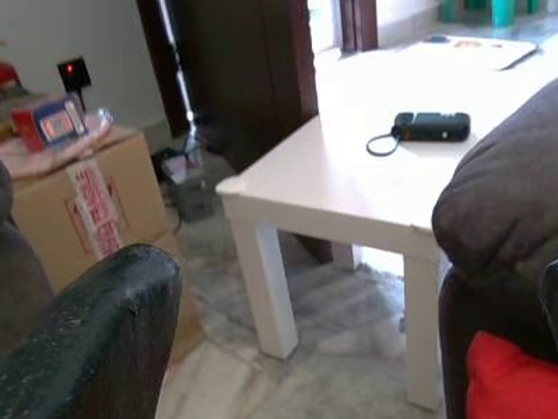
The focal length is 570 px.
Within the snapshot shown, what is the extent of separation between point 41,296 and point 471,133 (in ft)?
2.216

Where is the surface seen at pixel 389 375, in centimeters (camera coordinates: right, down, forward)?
(18.9, 28.6, 93.9)

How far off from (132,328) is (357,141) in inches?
34.69

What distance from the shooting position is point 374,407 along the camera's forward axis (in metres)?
0.889

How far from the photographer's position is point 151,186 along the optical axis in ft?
3.119

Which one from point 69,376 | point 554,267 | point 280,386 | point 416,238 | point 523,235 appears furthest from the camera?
point 280,386

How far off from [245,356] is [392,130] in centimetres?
48.8

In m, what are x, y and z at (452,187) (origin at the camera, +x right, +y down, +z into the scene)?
(0.117, -0.014, 0.372)

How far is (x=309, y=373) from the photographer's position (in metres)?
0.973

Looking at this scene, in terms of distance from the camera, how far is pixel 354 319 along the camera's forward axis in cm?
107.1

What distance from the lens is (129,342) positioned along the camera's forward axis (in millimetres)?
75

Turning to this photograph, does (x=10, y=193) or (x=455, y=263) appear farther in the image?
(x=10, y=193)

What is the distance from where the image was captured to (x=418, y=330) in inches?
31.26

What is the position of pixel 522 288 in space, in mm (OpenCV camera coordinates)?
(147, 48, 326)

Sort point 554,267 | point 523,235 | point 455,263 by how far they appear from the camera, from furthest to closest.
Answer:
1. point 455,263
2. point 523,235
3. point 554,267

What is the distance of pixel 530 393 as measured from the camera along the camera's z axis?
0.322m

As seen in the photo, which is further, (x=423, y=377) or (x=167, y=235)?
(x=167, y=235)

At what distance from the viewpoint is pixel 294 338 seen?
39.94 inches

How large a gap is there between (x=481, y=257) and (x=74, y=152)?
0.679 metres

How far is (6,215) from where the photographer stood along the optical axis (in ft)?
1.823

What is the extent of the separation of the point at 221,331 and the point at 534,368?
82.7cm

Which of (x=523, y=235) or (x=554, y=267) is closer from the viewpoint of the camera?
(x=554, y=267)

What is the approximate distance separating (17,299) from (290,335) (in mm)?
518
